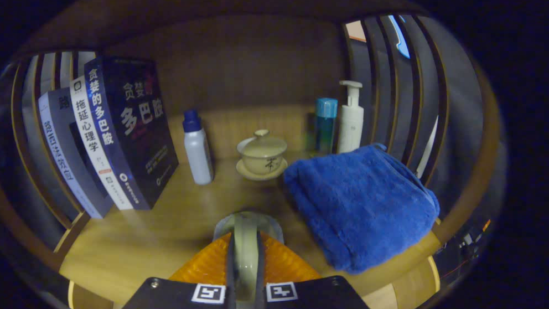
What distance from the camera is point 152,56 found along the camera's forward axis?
0.808ft

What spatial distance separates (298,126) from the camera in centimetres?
38.7

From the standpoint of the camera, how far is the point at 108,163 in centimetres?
16.6

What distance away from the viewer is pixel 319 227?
16.1 centimetres

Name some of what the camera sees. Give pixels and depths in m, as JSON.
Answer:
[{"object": "white bottle", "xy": [197, 153], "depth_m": 0.258}, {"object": "books", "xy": [121, 134], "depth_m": 0.167}, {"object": "lidded tea bowl", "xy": [263, 153], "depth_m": 0.264}, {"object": "blue towel", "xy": [360, 206], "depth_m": 0.159}, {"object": "wooden countertop", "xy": [149, 233], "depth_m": 0.171}]

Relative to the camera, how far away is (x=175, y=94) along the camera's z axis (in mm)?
299

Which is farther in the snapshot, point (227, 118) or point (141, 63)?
point (227, 118)

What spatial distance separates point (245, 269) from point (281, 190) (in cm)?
17.8

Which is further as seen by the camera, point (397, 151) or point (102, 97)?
point (397, 151)

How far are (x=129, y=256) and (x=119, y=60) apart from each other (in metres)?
0.30

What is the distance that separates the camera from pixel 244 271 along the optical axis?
9.8cm

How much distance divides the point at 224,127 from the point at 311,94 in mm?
196

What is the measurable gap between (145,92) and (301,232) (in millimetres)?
333

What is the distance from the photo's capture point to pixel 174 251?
15.4cm

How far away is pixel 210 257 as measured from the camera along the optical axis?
3.60 inches

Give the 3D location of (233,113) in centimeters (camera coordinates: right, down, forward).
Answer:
(-7.8, -9.4, 34.5)

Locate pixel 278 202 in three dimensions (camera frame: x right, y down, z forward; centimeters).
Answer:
(0.6, 7.7, 24.6)

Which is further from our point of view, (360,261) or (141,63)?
(141,63)
